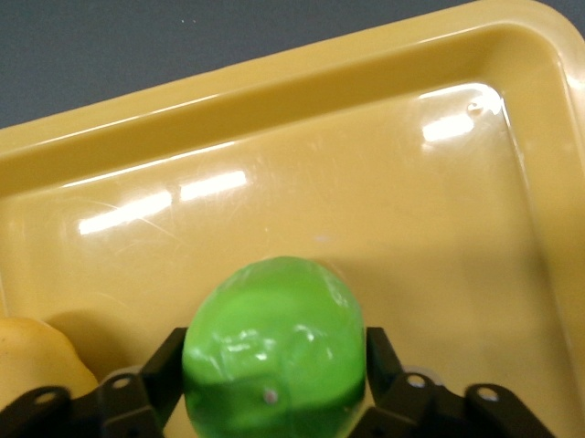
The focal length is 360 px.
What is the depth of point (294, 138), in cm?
18.4
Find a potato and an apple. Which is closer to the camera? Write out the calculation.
Potato: at (31, 360), depth ≈ 14.6 cm
Apple: at (274, 333), depth ≈ 11.8 cm
Compare the depths: 11.8 < 14.6
Answer: apple
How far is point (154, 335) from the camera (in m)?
0.187
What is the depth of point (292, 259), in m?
0.145
